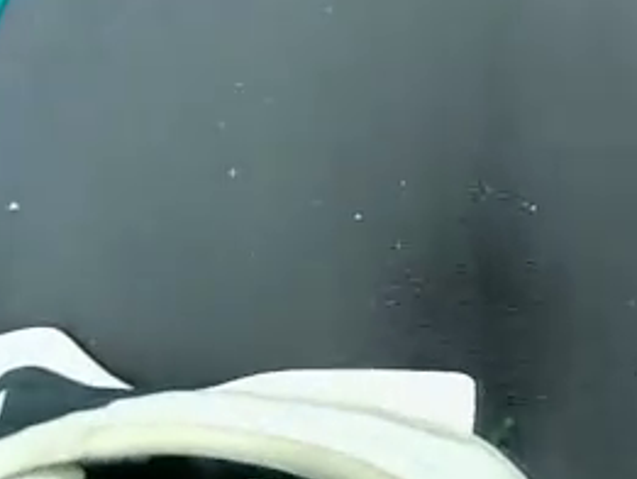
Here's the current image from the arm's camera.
Distance of the surface at (272, 194) from camera < 100 millimeters? Return a boolean. Answer: False
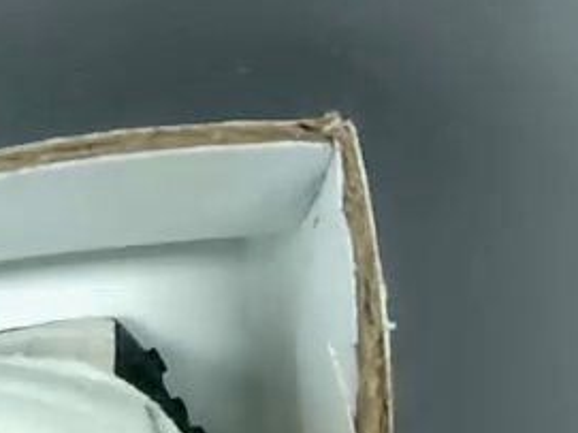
Distance of the surface at (186, 45) from camera < 90 millimeters? Return a boolean. Answer: False
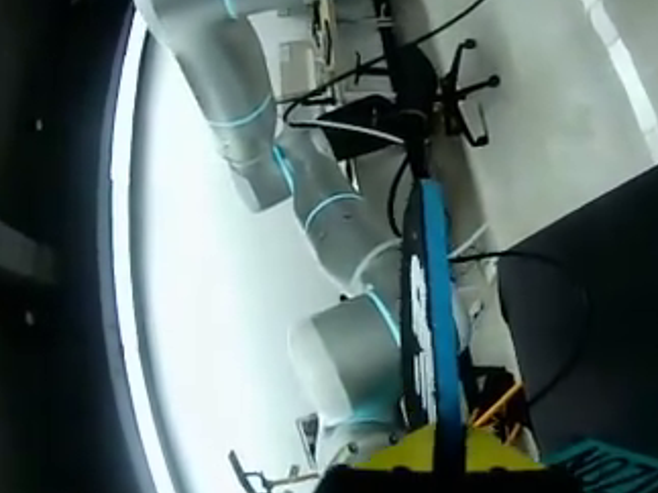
Distance of the surface at (235, 335) from camera < 7000 millimeters? Return a boolean. Answer: True
